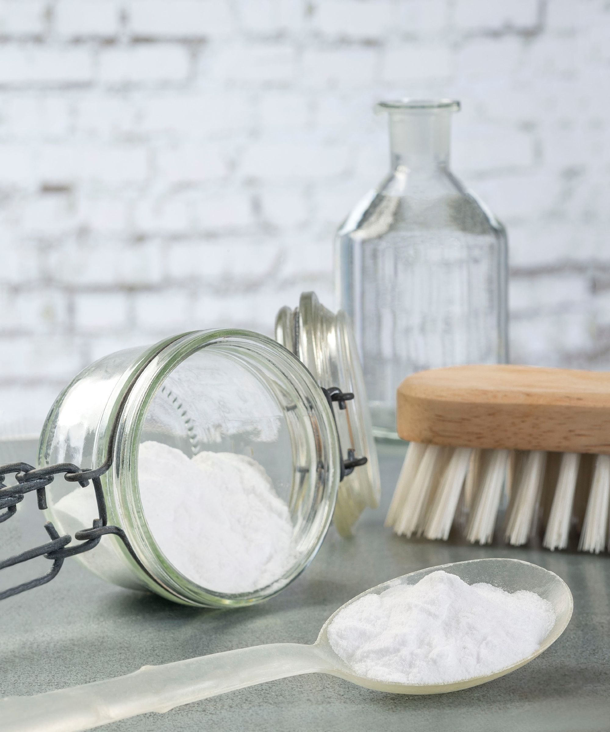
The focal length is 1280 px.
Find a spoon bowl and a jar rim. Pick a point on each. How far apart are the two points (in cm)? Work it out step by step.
Spoon bowl: pixel (469, 576), depth ≈ 35.7 cm
Jar rim: pixel (131, 463), depth ≈ 33.7 cm
Gap in the image plane ≈ 9.7 cm
Depth gap = 35.7 - 33.7 = 2.0 cm
Straight-line distance = √(gap in the image plane² + depth gap²) = √(9.7² + 2.0²) = 9.9 cm
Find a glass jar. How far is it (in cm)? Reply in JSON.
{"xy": [420, 263], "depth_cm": 50.4}
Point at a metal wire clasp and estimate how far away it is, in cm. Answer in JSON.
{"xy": [351, 452], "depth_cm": 39.8}
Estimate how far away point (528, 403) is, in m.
0.391
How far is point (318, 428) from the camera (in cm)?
37.8
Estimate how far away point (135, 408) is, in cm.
34.3
